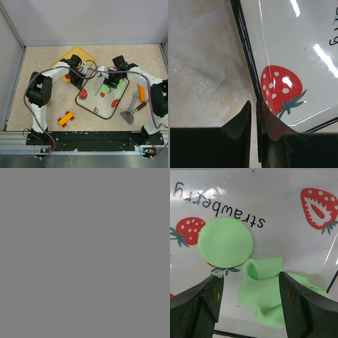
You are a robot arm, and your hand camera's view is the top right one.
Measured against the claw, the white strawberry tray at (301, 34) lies right.
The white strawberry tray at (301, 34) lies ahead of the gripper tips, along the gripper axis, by 5 centimetres.
